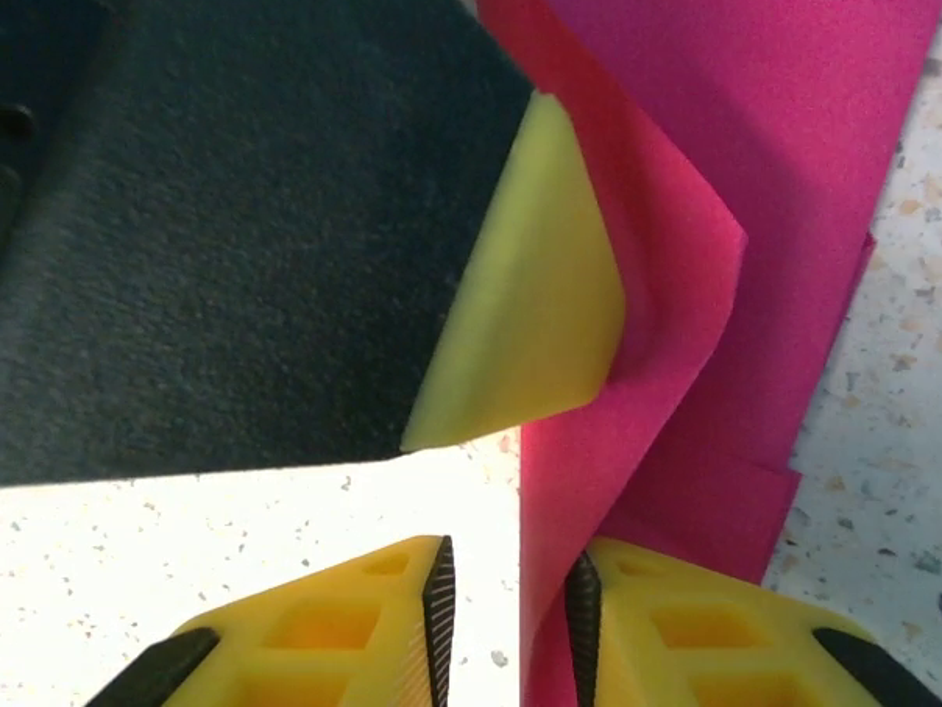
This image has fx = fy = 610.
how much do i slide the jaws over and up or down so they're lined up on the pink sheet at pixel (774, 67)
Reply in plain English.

4.1 cm to the right and 6.8 cm up to line up with the pink sheet.

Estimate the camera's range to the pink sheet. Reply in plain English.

About 9.5 cm.

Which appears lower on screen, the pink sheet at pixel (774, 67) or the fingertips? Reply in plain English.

In the image, the fingertips appear lower than the pink sheet at pixel (774, 67).

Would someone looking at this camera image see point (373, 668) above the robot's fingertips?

No.

